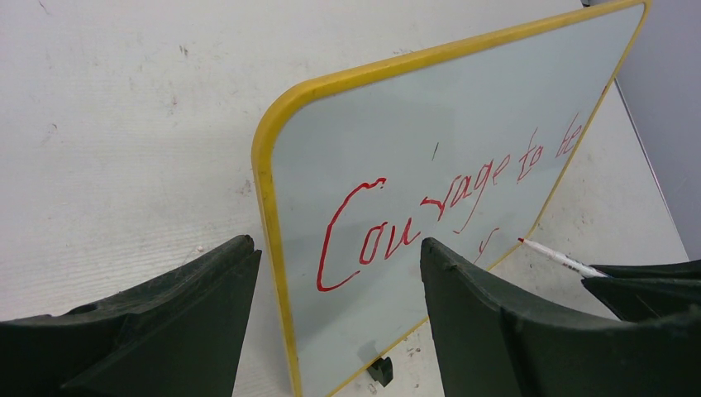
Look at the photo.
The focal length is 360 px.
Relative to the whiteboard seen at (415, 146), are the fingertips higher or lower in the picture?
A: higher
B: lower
B
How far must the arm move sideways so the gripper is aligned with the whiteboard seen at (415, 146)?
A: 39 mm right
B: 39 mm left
A
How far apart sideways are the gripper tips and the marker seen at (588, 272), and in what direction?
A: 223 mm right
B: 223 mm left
A
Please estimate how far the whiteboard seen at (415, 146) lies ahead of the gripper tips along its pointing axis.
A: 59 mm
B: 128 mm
A
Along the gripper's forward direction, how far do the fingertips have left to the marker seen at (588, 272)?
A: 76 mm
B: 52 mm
A
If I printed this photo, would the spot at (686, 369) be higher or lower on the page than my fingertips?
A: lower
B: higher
A
